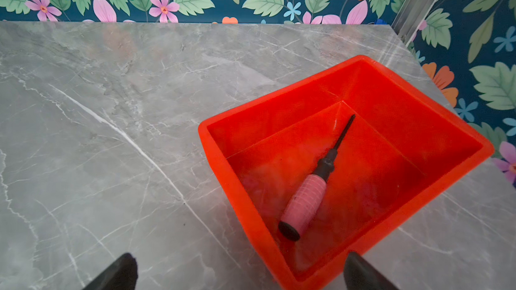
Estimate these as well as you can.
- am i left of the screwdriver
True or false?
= True.
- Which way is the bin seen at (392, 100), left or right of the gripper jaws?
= right
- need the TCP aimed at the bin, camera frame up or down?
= up
